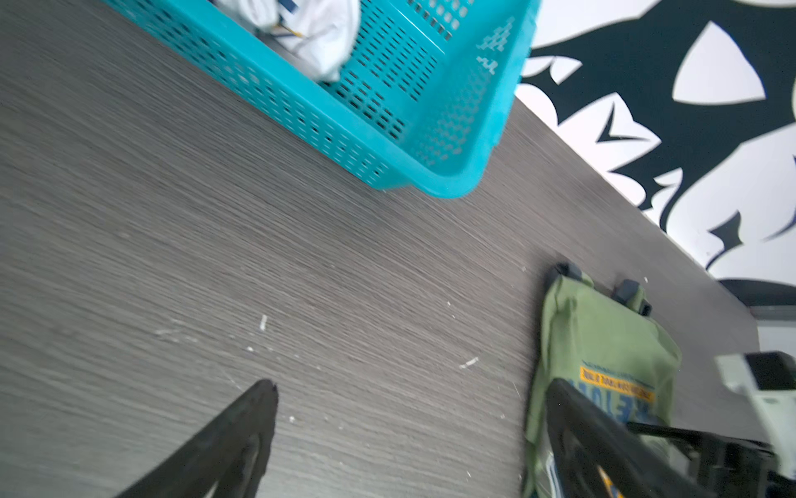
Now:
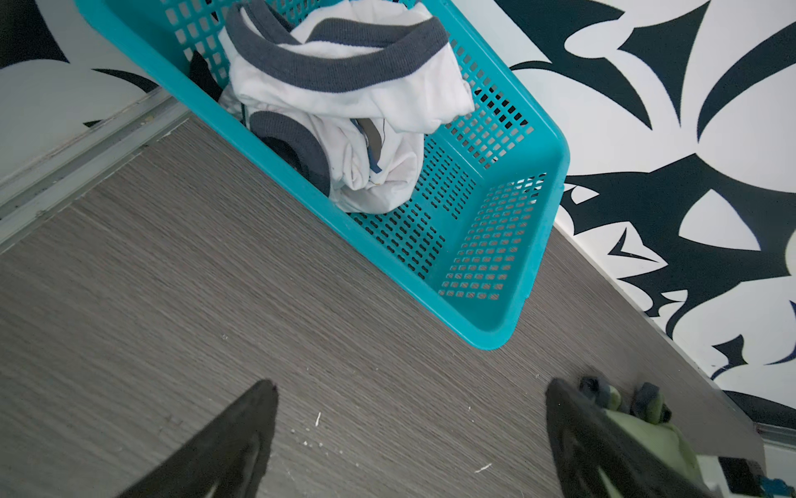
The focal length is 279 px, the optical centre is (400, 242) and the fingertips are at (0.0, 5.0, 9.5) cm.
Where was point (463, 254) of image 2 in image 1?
[426, 134]
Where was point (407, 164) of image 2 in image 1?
[334, 10]
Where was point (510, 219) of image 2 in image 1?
[475, 77]
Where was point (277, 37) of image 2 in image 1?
out of view
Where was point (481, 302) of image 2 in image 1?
[443, 163]
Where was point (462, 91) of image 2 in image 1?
out of view
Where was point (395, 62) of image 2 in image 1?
out of view
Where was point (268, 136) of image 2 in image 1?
out of view
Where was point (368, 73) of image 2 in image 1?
out of view
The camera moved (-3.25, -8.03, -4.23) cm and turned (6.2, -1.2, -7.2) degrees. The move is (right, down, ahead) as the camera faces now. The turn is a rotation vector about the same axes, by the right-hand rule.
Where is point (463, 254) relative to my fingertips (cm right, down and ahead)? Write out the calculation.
In image 1: (426, 134)
Lens distortion: small, but non-square pixels can throw off triangulation
Depth by eye ≈ 33.4 cm
Right of the camera = (x − centre x) × depth / focal length = (463 − 400) × 33.4 / 279 = 7.5 cm
Down from the camera = (y − centre y) × depth / focal length = (254 − 242) × 33.4 / 279 = 1.4 cm
Offset = (right, down, depth) − fingertips = (7.5, 1.4, 33.4) − (0.0, 5.0, 9.5) = (7.5, -3.6, 23.9) cm
Between the fingers? no
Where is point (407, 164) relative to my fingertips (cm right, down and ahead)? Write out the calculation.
In image 1: (334, 10)
Lens distortion: small
With the camera's turn undone = (334, 10) rotated by (-6.2, 1.2, 7.2) degrees = (370, 52)
Disparity in y = 52 − 164 = -112 px
Pixels from centre = 52 − 242 = -190 px
Depth = (focal length × move down − pixels from centre × move ahead) / disparity = (279 × (-8.03) − (-190) × (-4.23)) / (-112) = (-2240.37 − 803.7) / (-112) = -3044.07 / (-112) = 27.2 cm
Right of the camera ≈ 0.6 cm
Down from the camera ≈ -7.0 cm
Offset = (right, down, depth) − fingertips = (0.6, -7.0, 27.2) − (0.0, 5.0, 9.5) = (0.6, -12.0, 17.7) cm
Between the fingers? no
